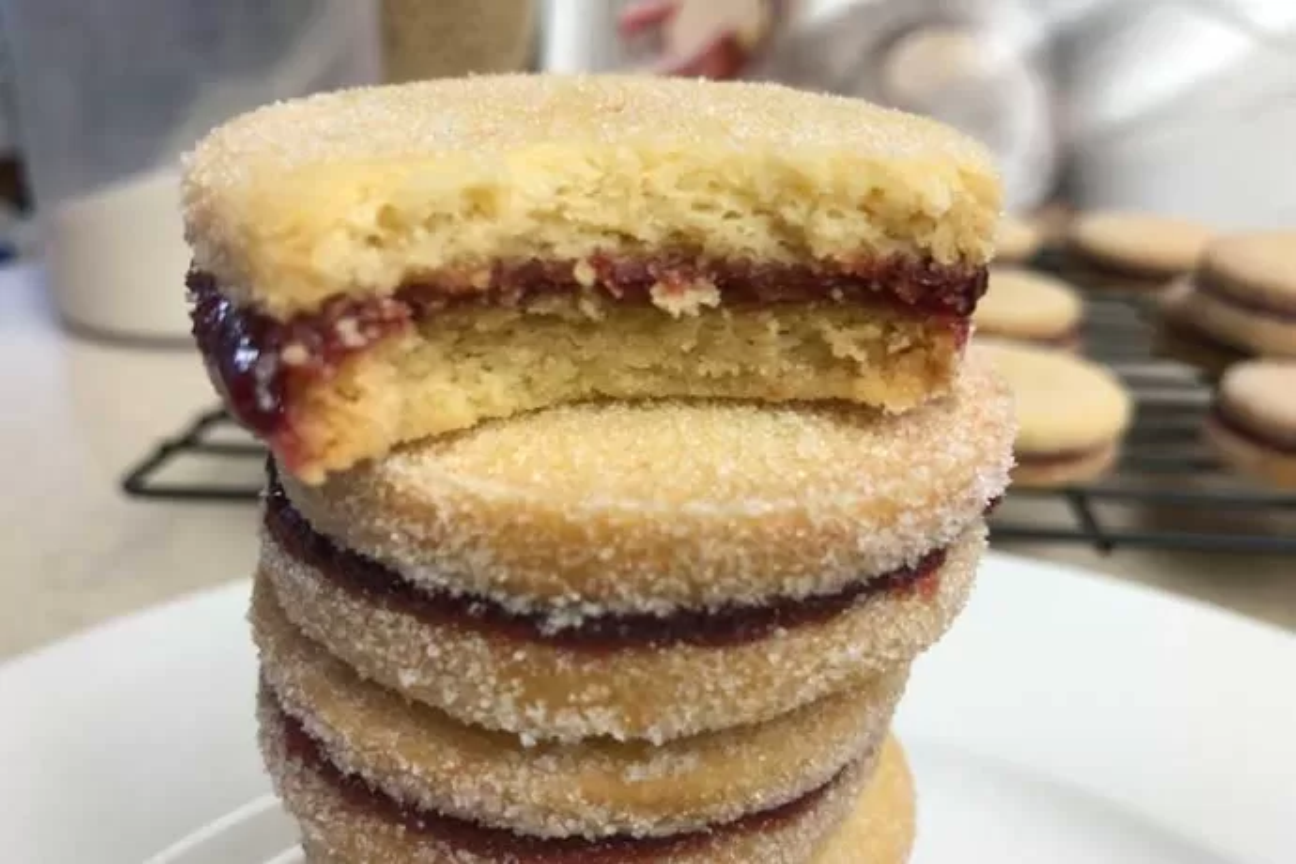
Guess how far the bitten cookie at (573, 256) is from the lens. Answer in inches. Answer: 6.1 in
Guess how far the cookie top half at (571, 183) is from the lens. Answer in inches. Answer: 6.0 in
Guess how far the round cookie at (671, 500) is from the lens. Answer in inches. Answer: 5.8 in
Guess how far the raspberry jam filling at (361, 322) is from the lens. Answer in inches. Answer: 5.8 in
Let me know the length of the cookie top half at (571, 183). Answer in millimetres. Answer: 61 mm
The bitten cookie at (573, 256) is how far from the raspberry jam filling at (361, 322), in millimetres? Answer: 18 mm
